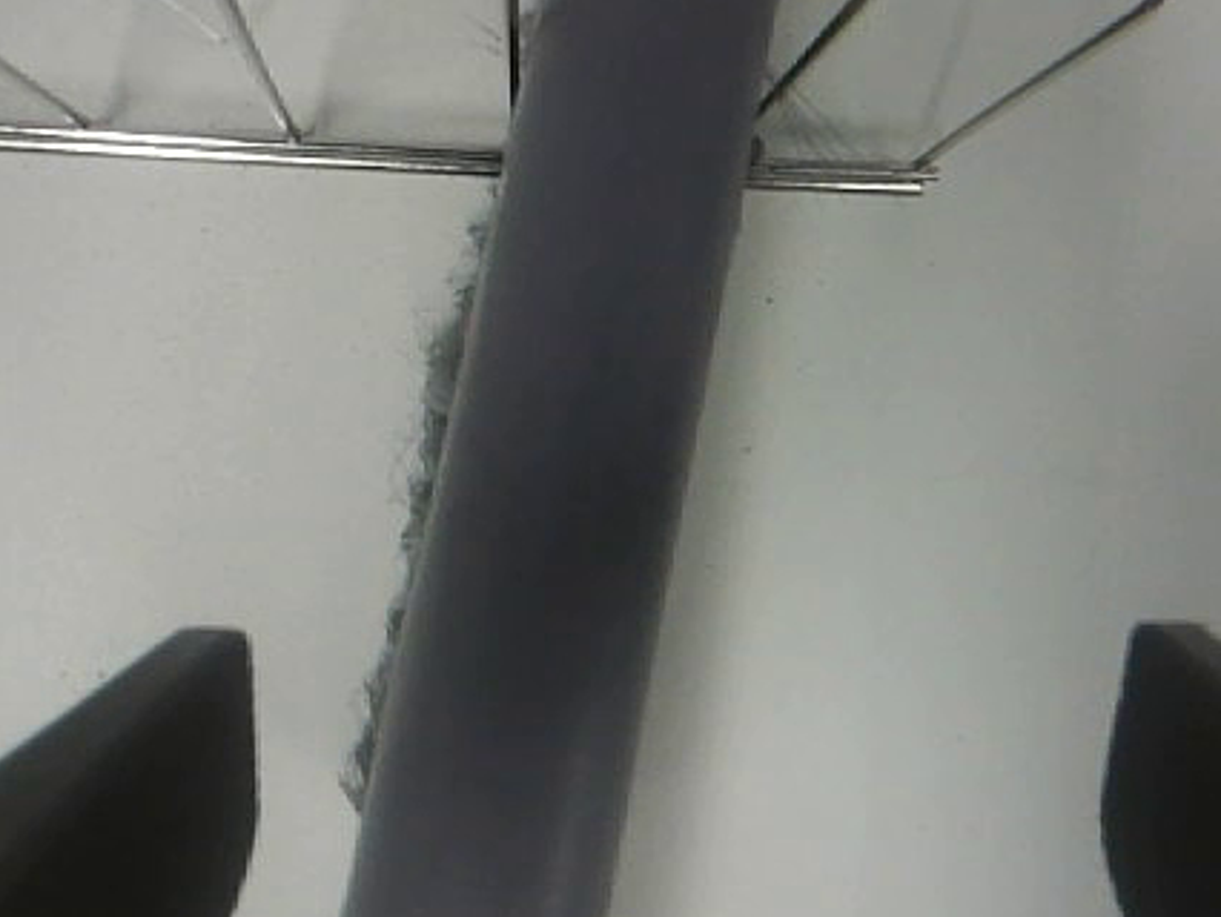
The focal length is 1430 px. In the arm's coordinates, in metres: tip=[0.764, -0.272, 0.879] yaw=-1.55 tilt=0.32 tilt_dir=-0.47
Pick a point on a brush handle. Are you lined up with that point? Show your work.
Brush handle: pixel (505, 735)
Where the gripper would land: (626, 612)
Offset right in the picture ≈ -0.013 m
Offset up in the picture ≈ -0.012 m
Picture right, in the arm's axes = (cos(yaw), sin(yaw)) = (cos(-1.55), sin(-1.55)) = (0.021, -1.000)
Picture up, in the arm's axes = (-sin(yaw), cos(yaw)) = (1.000, 0.021)
Move = offset right × picture right + offset up × picture up = -0.013 × (0.021, -1.000) + (-0.012) × (1.000, 0.021) = (-0.012, 0.013) m
Goal = tip + move = (0.764, -0.272) + (-0.012, 0.013) = (0.752, -0.259) m
Length of the move = √((-0.012)² + 0.013²) = 0.018 m
Lined up (within 0.02 m)? 0.018 < 0.02, so yes
